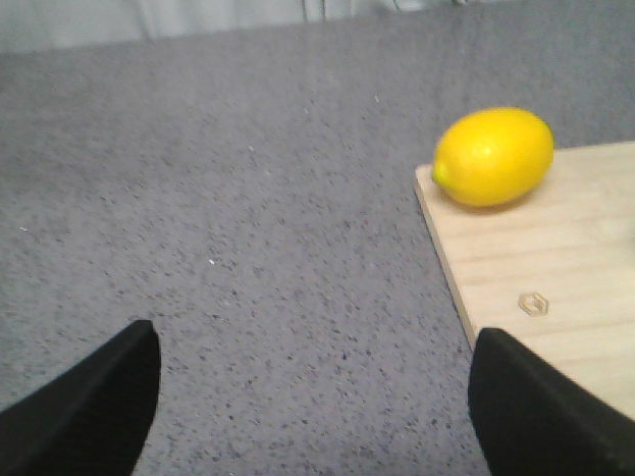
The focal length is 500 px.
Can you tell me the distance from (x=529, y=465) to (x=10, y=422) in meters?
0.08

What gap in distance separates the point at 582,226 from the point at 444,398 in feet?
0.51

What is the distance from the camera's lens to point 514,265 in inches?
12.86

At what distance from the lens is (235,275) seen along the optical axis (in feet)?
1.18

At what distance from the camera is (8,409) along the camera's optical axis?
0.251 ft

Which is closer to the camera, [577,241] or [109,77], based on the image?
[577,241]

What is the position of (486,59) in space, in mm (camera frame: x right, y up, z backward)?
(180, 190, -530)

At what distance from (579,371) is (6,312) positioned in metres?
0.36

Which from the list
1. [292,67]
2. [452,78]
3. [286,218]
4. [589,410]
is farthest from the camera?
[292,67]

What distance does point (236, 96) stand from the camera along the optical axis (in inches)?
20.27

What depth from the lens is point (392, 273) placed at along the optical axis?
35.1cm

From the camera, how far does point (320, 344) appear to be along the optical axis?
0.32m

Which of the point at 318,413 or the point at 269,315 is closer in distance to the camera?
the point at 318,413

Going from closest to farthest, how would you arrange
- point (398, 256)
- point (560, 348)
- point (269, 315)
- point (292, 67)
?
point (560, 348), point (269, 315), point (398, 256), point (292, 67)

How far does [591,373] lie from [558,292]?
0.176 feet

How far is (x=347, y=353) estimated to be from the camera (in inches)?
12.33

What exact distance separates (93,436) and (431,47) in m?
0.56

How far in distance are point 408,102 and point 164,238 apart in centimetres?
26.4

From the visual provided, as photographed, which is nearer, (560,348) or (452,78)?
(560,348)

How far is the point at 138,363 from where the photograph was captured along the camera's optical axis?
99 mm

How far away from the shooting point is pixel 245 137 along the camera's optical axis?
467 mm

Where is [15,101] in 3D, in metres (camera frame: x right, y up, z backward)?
(-0.321, 0.146, -0.535)

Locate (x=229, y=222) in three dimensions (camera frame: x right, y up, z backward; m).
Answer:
(-0.069, 0.012, -0.395)
